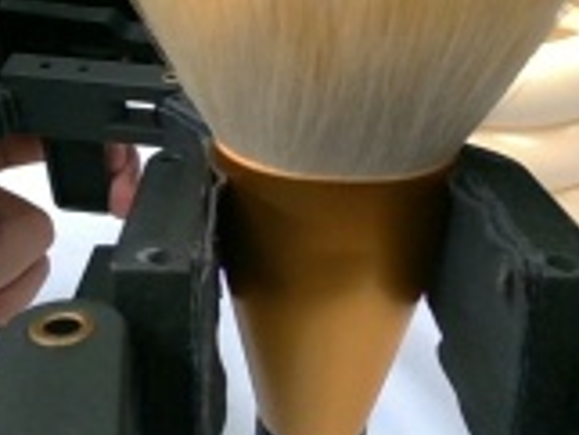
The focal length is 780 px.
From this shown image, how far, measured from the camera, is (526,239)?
0.244 ft

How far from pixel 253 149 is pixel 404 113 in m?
0.01

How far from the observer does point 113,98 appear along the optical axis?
0.616 ft

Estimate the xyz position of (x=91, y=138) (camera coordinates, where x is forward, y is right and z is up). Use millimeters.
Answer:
(193, -50, 20)

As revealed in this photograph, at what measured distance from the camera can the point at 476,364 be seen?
0.09m

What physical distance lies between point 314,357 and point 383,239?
0.72 inches

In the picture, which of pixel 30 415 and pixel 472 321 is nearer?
pixel 30 415

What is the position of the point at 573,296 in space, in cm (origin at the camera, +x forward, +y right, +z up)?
(7.1, 2.5, -0.7)

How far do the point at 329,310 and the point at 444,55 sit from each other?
0.113 feet

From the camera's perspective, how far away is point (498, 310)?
7.8 cm

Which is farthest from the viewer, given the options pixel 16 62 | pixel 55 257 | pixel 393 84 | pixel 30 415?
pixel 55 257

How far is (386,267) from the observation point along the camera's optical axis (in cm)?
9.0

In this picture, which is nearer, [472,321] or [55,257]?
[472,321]

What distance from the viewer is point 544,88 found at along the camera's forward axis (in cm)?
28.2

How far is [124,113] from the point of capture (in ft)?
0.62

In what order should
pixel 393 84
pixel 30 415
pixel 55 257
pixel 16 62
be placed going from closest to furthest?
pixel 30 415
pixel 393 84
pixel 16 62
pixel 55 257

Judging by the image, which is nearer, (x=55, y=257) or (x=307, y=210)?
(x=307, y=210)

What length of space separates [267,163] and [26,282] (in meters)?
0.18

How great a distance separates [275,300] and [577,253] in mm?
34

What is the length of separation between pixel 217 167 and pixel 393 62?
0.02 meters

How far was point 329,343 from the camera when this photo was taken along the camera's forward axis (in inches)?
3.72

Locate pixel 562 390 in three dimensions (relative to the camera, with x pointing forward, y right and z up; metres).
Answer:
(0.076, 0.025, -0.016)

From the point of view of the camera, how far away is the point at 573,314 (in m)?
0.07
